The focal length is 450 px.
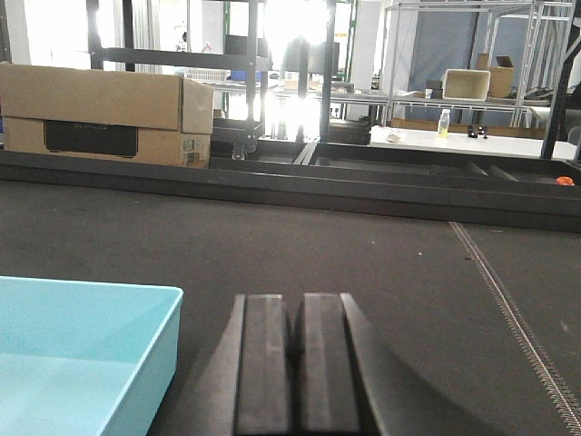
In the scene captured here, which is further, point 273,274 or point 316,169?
point 316,169

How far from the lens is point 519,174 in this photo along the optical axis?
1.823 meters

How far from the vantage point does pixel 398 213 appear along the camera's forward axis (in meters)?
1.031

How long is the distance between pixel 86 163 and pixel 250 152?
2.751 feet

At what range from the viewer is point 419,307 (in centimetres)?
67.3

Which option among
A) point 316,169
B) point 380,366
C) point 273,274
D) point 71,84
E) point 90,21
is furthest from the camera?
point 90,21

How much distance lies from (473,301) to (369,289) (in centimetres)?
15.7

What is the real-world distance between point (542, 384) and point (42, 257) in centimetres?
77.1

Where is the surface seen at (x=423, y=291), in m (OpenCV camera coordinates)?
(0.212, 0.140, 0.720)

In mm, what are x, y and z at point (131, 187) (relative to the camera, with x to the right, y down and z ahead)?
(-401, -41, 1130)

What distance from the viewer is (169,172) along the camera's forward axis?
109.8cm

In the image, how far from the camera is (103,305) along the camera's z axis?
0.519 m

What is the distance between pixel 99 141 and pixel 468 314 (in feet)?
3.055

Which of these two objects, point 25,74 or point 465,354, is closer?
point 465,354

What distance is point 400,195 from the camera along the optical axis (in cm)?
100.9

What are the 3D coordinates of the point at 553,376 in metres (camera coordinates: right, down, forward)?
(0.313, 0.207, 0.540)

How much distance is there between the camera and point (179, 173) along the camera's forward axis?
1096mm

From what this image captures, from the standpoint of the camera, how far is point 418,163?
75.36 inches

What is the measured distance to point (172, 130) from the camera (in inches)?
43.26

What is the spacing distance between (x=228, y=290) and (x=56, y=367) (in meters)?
0.253

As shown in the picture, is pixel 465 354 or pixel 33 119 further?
pixel 33 119

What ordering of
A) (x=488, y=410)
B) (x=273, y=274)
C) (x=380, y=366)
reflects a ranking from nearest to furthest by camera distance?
(x=380, y=366) < (x=488, y=410) < (x=273, y=274)

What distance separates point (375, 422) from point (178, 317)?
46.3cm
